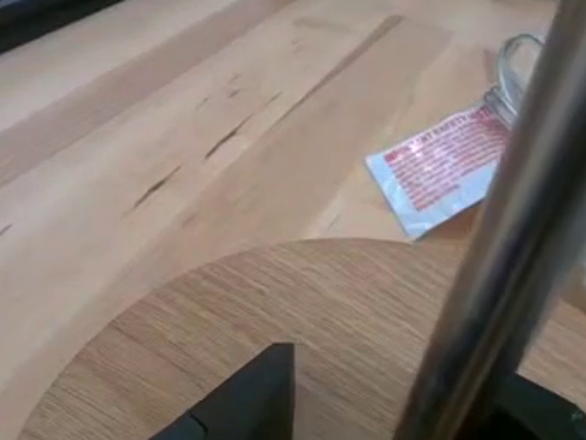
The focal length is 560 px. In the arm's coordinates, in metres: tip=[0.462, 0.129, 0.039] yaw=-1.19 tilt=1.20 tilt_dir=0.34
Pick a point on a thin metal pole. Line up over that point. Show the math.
Thin metal pole: pixel (538, 219)
Going straight down, the gripper lands at: (360, 402)
Offset right in the picture ~ 0.005 m
Offset up in the picture ~ -0.026 m, ignoring height (the point only appears above the landing spot because of the viewpoint)
Picture right, in the arm's axes = (cos(yaw), sin(yaw)) = (cos(-1.19), sin(-1.19)) = (0.372, -0.928)
Picture up, in the arm's axes = (-sin(yaw), cos(yaw)) = (0.928, 0.372)
Move = offset right * picture right + offset up * picture up = 0.005 * (0.372, -0.928) + (-0.026) * (0.928, 0.372) = (-0.022, -0.014) m
New position = tip + move = (0.462, 0.129) + (-0.022, -0.014) = (0.440, 0.115) m
Length of the move = sqrt((-0.022)**2 + (-0.014)**2) = 0.026 m
Lined up to begin with (within 0.02 m)? 0.026 >= 0.02, so no
